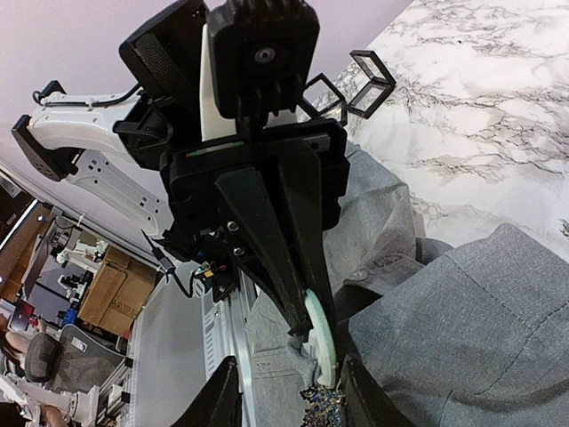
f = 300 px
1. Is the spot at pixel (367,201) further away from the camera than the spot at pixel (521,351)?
yes
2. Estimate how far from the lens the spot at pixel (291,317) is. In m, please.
0.114 m
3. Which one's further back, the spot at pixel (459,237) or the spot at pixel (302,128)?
the spot at pixel (459,237)
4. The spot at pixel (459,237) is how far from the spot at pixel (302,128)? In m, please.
0.185 m
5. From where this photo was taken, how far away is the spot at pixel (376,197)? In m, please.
0.276 m
